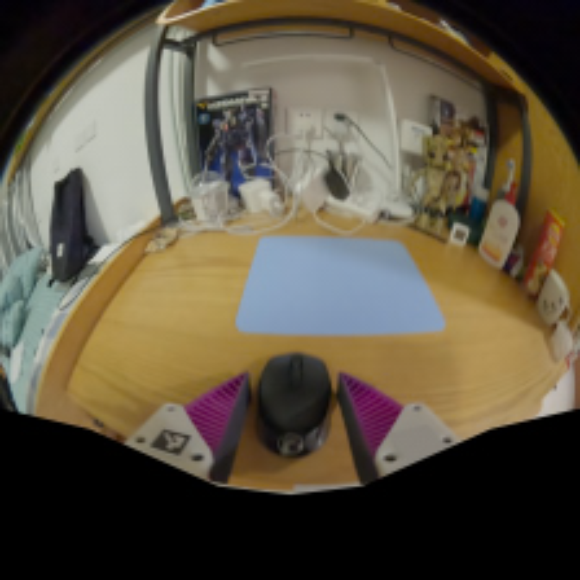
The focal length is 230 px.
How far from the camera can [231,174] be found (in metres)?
0.507

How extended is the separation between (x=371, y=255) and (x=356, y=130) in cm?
37.8

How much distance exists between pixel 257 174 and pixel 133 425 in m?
0.552

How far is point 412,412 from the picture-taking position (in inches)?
3.58

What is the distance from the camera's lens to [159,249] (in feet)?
1.287

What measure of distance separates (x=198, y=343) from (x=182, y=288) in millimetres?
109

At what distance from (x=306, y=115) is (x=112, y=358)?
0.647 metres

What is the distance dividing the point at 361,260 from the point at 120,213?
883mm

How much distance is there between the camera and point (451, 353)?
21.4cm

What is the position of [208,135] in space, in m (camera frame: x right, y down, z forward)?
(-0.202, -0.378, 0.436)

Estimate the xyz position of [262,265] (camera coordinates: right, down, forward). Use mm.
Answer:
(-42, -37, 345)

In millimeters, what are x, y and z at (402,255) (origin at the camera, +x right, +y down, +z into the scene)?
(199, -61, 364)

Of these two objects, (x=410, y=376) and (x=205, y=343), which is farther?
(x=205, y=343)

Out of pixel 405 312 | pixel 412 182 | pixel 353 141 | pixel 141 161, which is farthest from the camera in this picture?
pixel 141 161

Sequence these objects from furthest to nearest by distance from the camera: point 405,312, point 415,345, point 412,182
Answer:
point 412,182 → point 405,312 → point 415,345

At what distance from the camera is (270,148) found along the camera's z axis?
1.496 feet

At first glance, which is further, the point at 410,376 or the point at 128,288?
the point at 128,288

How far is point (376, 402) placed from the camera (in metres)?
0.111

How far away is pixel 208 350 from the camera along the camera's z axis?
234 mm

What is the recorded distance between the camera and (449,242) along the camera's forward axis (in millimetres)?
412

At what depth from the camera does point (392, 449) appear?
0.221ft

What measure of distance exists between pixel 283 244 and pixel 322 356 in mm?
221
